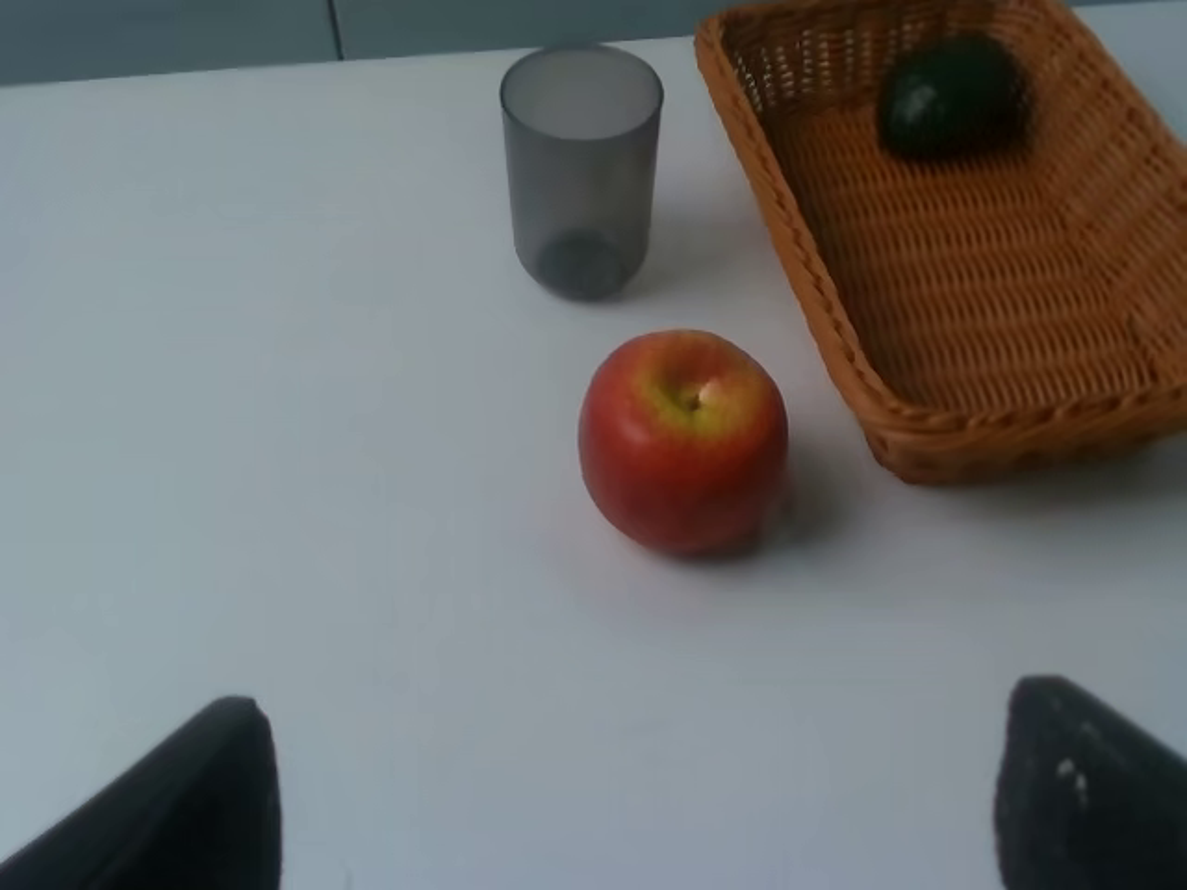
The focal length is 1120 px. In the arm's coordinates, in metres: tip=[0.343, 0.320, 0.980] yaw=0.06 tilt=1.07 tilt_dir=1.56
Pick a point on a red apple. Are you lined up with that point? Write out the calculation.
Red apple: pixel (683, 444)
Going straight down, the gripper lands: below the picture
Gap right in the picture ≈ 0.048 m
Gap up in the picture ≈ 0.184 m
Picture right, in the arm's axes = (cos(yaw), sin(yaw)) = (cos(0.06), sin(0.06)) = (0.998, 0.060)
Picture up, in the arm's axes = (-sin(yaw), cos(yaw)) = (-0.060, 0.998)
Move = gap right × picture right + gap up × picture up = 0.048 × (0.998, 0.060) + 0.184 × (-0.060, 0.998) = (0.037, 0.187) m
Goal = tip + move = (0.343, 0.320) + (0.037, 0.187) = (0.380, 0.507) m
Distance to move = √(0.037² + 0.187²) = 0.191 m
Lined up (within 0.02 m)? 0.191 ≥ 0.02, so no
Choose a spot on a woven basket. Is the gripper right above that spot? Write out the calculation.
Woven basket: pixel (967, 432)
Going straight down, the gripper lands: below the picture
Gap right in the picture ≈ 0.147 m
Gap up in the picture ≈ 0.192 m
Picture right, in the arm's axes = (cos(yaw), sin(yaw)) = (cos(0.06), sin(0.06)) = (0.998, 0.060)
Picture up, in the arm's axes = (-sin(yaw), cos(yaw)) = (-0.060, 0.998)
Move = gap right × picture right + gap up × picture up = 0.147 × (0.998, 0.060) + 0.192 × (-0.060, 0.998) = (0.135, 0.200) m
Goal = tip + move = (0.343, 0.320) + (0.135, 0.200) = (0.478, 0.520) m
Distance to move = √(0.135² + 0.200²) = 0.241 m
Lined up (within 0.02 m)? 0.241 ≥ 0.02, so no
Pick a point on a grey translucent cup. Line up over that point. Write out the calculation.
Grey translucent cup: pixel (581, 173)
Going straight down, the gripper lands: below the picture
Gap right in the picture ≈ 0.012 m
Gap up in the picture ≈ 0.314 m
Picture right, in the arm's axes = (cos(yaw), sin(yaw)) = (cos(0.06), sin(0.06)) = (0.998, 0.060)
Picture up, in the arm's axes = (-sin(yaw), cos(yaw)) = (-0.060, 0.998)
Move = gap right × picture right + gap up × picture up = 0.012 × (0.998, 0.060) + 0.314 × (-0.060, 0.998) = (-0.007, 0.314) m
Goal = tip + move = (0.343, 0.320) + (-0.007, 0.314) = (0.336, 0.634) m
Distance to move = √((-0.007)² + 0.314²) = 0.314 m
Lined up before moving (within 0.02 m)? 0.314 ≥ 0.02, so no
